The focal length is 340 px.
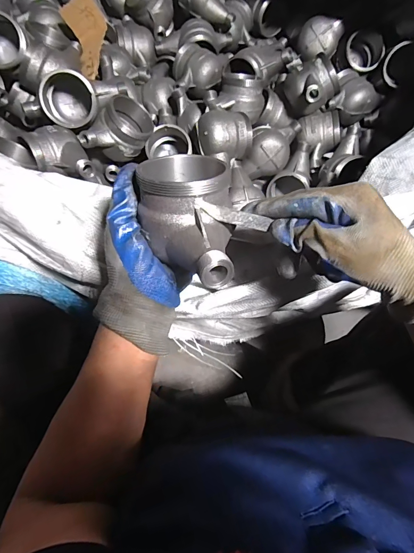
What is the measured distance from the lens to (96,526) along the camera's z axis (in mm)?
224

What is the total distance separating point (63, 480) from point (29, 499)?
3.0 cm

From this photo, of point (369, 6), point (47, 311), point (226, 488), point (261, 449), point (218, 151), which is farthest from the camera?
point (369, 6)

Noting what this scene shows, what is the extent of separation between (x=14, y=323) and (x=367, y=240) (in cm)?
33.9

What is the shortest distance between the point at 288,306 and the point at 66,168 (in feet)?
1.316

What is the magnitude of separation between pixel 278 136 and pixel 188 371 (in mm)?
539

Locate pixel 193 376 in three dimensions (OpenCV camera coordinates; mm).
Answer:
(-32, 234, 789)

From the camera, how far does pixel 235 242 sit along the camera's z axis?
0.390 m

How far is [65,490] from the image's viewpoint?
0.253 metres

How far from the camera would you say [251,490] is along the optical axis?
8.20 inches

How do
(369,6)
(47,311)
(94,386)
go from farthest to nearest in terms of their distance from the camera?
(369,6) → (47,311) → (94,386)

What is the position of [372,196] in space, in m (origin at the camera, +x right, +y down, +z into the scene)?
(0.116, -0.056, 0.235)

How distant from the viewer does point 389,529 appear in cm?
17.8

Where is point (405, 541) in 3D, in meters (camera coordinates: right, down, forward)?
(0.101, 0.135, 0.172)

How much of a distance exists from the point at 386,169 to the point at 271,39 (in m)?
0.524

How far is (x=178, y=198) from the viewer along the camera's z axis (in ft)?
0.837

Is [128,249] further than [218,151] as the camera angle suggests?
No

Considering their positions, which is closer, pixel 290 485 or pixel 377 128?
pixel 290 485

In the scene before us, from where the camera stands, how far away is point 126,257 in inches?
10.83

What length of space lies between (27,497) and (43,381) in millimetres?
117

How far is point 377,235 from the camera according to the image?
0.752 feet

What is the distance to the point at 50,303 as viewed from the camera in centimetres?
39.5

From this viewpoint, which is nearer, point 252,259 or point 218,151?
point 252,259
